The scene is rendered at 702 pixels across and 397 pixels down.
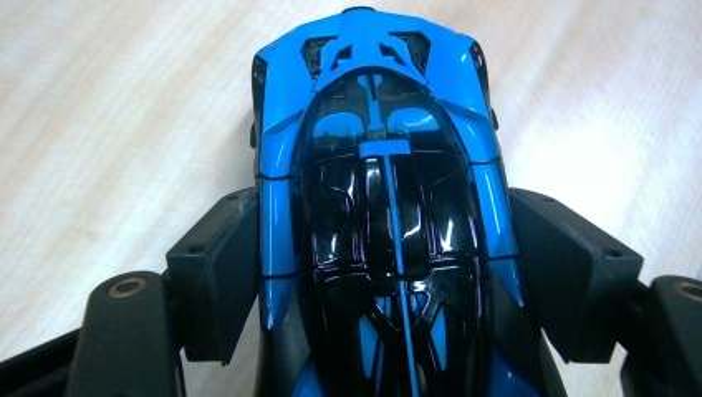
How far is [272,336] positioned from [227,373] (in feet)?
0.177

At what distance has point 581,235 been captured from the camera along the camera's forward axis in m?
0.069

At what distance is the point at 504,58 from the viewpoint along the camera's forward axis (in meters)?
0.149

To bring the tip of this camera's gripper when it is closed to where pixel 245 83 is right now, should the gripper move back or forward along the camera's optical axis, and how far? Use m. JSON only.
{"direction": "forward", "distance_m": 0.035}

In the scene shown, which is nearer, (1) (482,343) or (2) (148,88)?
(1) (482,343)

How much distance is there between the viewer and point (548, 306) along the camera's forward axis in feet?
0.247

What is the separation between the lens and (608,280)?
0.063m

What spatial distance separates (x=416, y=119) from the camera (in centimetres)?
8.5

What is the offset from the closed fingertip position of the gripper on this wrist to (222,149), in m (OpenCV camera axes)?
(-0.060, -0.027, 0.027)

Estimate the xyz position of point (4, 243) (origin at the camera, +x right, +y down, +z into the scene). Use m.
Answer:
(-0.129, 0.017, 0.133)

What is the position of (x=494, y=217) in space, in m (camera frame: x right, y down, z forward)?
(0.032, 0.004, 0.081)

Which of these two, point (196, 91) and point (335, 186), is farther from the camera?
point (196, 91)

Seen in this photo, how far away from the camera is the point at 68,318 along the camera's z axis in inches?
4.90

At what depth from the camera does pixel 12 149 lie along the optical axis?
0.472 ft

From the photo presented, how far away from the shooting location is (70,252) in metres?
0.131

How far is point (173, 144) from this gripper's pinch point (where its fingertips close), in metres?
0.090

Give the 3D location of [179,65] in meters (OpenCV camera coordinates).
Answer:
(-0.073, -0.057, 0.152)

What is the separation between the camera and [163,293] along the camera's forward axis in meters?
0.061

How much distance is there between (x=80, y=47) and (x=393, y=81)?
15.1 centimetres

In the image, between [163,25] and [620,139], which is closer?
[620,139]

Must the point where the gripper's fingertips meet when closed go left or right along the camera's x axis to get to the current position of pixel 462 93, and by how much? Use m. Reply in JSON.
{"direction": "right", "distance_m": 0.018}

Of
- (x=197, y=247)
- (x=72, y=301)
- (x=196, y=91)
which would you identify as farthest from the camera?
(x=196, y=91)

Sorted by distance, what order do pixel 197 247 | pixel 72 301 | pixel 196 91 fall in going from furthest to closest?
pixel 196 91
pixel 72 301
pixel 197 247

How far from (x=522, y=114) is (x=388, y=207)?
9.5 centimetres

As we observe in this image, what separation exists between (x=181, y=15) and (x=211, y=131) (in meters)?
0.061

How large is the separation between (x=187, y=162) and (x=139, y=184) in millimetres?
20

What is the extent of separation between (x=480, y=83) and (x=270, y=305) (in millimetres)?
73
